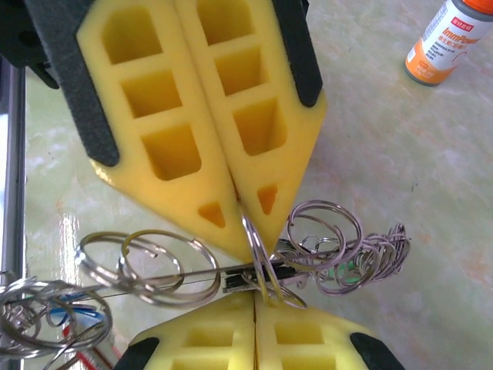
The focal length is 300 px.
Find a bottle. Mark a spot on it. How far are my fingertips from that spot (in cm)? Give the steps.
Where the fingertips would meet: pixel (254, 303), depth ~ 9.3 cm
Bottle: pixel (463, 21), depth ~ 28.8 cm
Ahead = object depth - fingertip depth = 28.8 - 9.3 = 19.5 cm
Right of the fingertips ~ 20.7 cm
Down from the fingertips ~ -19.6 cm
Total distance = sqrt(ahead**2 + right**2 + down**2) = sqrt(19.5**2 + 20.7**2 + (-19.6)**2) = 34.5 cm
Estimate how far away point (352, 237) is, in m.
0.26
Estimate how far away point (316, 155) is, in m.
0.29
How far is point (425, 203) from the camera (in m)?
0.28
